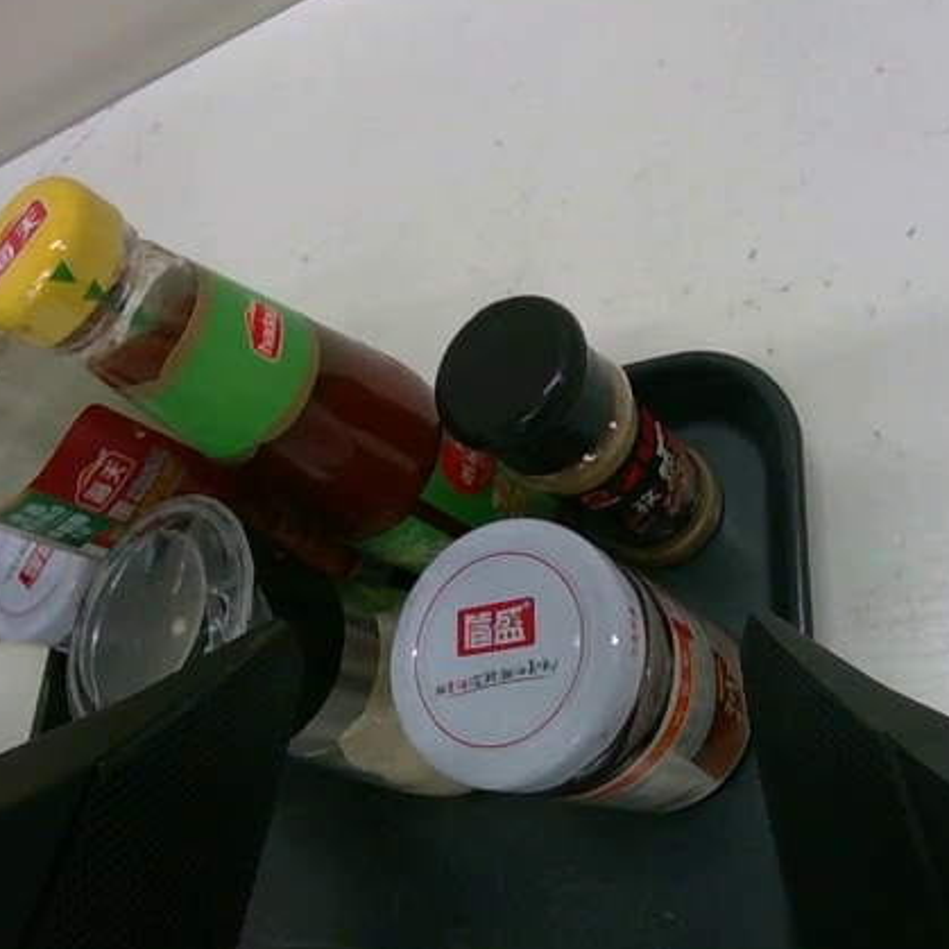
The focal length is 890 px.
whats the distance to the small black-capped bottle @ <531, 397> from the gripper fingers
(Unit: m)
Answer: 0.074m.
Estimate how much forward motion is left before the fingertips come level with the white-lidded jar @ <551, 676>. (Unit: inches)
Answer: 0.6in.
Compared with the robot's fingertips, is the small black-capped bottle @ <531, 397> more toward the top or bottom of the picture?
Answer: Top.
